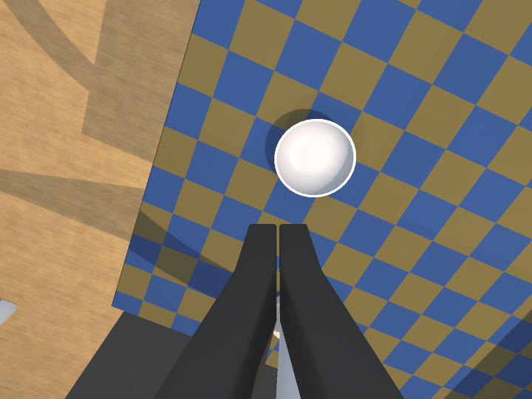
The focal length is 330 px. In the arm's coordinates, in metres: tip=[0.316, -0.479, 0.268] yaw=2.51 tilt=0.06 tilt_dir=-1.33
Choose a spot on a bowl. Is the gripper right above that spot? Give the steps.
Bowl: at (315, 158)
Spot straight below the gripper: (289, 114)
Offset right in the picture ≈ 0.033 m
Offset up in the picture ≈ -0.053 m
Picture right, in the arm's axes = (cos(yaw), sin(yaw)) = (cos(2.51), sin(2.51)) = (-0.807, 0.590)
Picture up, in the arm's axes = (-sin(yaw), cos(yaw)) = (-0.590, -0.807)
Move = offset right × picture right + offset up × picture up = 0.033 × (-0.807, 0.590) + (-0.053) × (-0.590, -0.807) = (0.005, 0.062) m
Goal = tip + move = (0.316, -0.479) + (0.005, 0.062) = (0.321, -0.417) m
Length of the move = √(0.005² + 0.062²) = 0.062 m
Lined up (within 0.02 m)? 0.062 ≥ 0.02, so no
